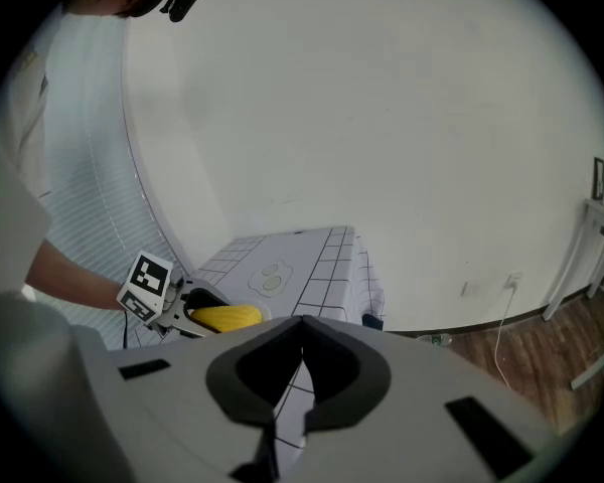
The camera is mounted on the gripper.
Please give distance of point (178, 142) from point (199, 187). (Unit: meters)

0.235 meters

Is point (326, 303) nearer the camera than point (199, 187), or is it the reverse?

point (326, 303)

Checking: how far is point (374, 178) from my camera right now? (Unit: meters)

0.403 meters

How far is point (178, 142) from me, looking through this camera? (Unit: meters)

0.496 meters

How far away from the viewer does point (261, 128) sit? (Unit: meters)

0.447 meters

Point (330, 108) is how far from the camera? (Unit: meters)

0.349 meters

